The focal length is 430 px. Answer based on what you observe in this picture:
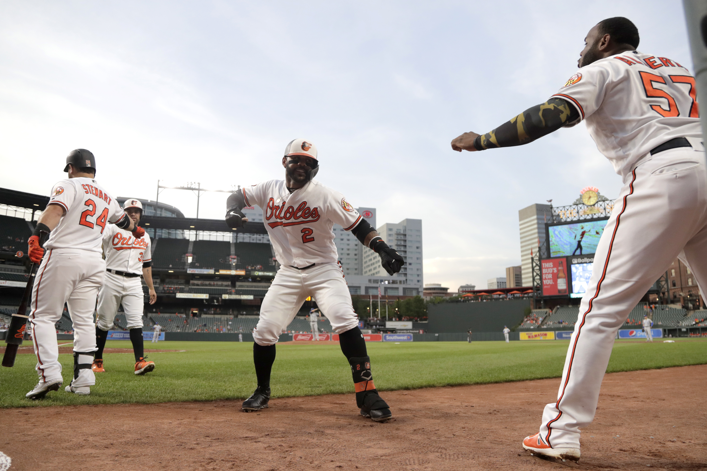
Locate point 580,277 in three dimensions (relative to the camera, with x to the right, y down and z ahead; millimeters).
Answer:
(23500, 4384, 45031)

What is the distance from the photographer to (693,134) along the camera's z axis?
7.01 ft

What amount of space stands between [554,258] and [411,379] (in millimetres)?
46082

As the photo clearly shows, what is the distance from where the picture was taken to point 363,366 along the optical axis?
143 inches

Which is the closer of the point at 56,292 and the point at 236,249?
the point at 56,292

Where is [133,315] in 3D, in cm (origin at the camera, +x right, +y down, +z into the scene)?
(-327, 118, 645)

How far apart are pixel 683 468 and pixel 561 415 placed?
577 mm

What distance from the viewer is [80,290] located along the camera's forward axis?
434 centimetres

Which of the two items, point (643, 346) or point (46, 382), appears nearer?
point (46, 382)

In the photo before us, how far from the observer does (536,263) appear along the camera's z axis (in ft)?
235

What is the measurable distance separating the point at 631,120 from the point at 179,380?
18.7ft

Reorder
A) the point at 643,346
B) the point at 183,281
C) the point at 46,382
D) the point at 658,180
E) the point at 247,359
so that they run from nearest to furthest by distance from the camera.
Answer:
the point at 658,180 < the point at 46,382 < the point at 247,359 < the point at 643,346 < the point at 183,281

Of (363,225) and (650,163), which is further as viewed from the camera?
(363,225)

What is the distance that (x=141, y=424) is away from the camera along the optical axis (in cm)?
304

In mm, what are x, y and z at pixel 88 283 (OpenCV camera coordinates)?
(-2680, 490, 4391)

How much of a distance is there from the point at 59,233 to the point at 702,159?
5.06m

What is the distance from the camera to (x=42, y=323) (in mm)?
4094

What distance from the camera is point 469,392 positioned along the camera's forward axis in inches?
200

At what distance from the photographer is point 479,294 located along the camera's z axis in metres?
62.3

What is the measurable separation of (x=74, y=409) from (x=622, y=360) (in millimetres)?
10293

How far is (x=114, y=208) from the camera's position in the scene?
492 centimetres

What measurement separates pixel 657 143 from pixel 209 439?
9.72ft

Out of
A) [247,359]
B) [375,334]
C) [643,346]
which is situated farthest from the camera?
[375,334]
